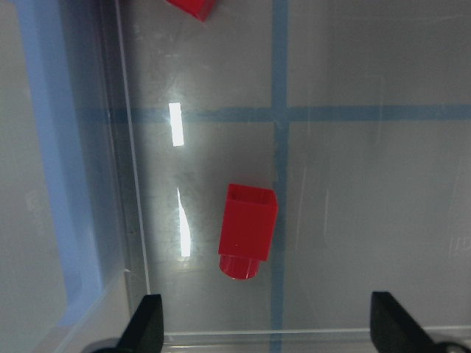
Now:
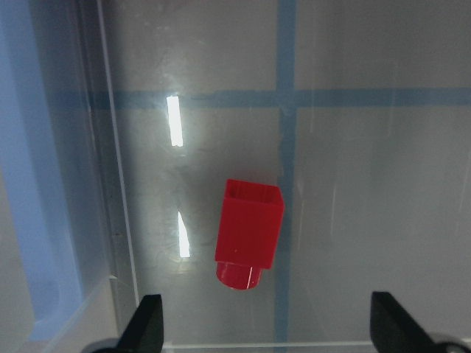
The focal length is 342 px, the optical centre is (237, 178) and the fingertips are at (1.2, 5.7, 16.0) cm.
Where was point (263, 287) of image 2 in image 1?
[261, 280]
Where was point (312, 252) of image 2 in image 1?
[305, 249]
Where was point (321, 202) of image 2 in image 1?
[312, 204]
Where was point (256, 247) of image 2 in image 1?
[254, 242]
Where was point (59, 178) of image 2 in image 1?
[85, 183]
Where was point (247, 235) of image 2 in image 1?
[246, 231]
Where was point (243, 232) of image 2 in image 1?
[243, 229]
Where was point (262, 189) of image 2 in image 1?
[259, 192]
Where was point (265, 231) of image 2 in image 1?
[262, 228]
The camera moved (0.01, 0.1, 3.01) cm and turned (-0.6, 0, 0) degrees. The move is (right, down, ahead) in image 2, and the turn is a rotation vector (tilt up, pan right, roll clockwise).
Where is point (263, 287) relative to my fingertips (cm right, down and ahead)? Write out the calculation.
In image 1: (261, 280)
Lens distortion: small
Corrected for the turn = (261, 280) rotated by (0.6, 0, 0) degrees = (261, 276)
Shift in y = 276 - 287 = -11 px
Pixels from centre = 276 - 178 = 98 px
Depth = (focal length * move down - pixels from centre * move ahead) / shift = (342 * 0.1 - 98 * 3.01) / (-11) = (34.2 - 294.98) / (-11) = -260.78 / (-11) = 23.7 cm
Right of the camera = (x - centre x) * depth / focal length = (263 - 237) * 23.7 / 342 = 1.8 cm
Down from the camera = (y - centre y) * depth / focal length = (287 - 178) * 23.7 / 342 = 7.6 cm
Offset = (right, down, depth) - fingertips = (1.8, 7.6, 23.7) - (1.2, 5.7, 16.0) = (0.6, 1.9, 7.7) cm
Would the fingertips close on that exact spot? no
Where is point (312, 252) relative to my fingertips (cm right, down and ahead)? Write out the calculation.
In image 1: (305, 249)
Lens distortion: small
Corrected for the turn = (305, 249) rotated by (0.6, 0, 0) degrees = (305, 245)
Shift in x = 305 - 312 = -7 px, too small to triangulate
Estimated depth ~ 22.0 cm
Right of the camera = (x - centre x) * depth / focal length = (312 - 237) * 22.0 / 342 = 4.8 cm
Down from the camera = (y - centre y) * depth / focal length = (252 - 178) * 22.0 / 342 = 4.8 cm
Offset = (right, down, depth) - fingertips = (4.8, 4.8, 22.0) - (1.2, 5.7, 16.0) = (3.6, -0.9, 6.0) cm
Would the fingertips close on that exact spot? no
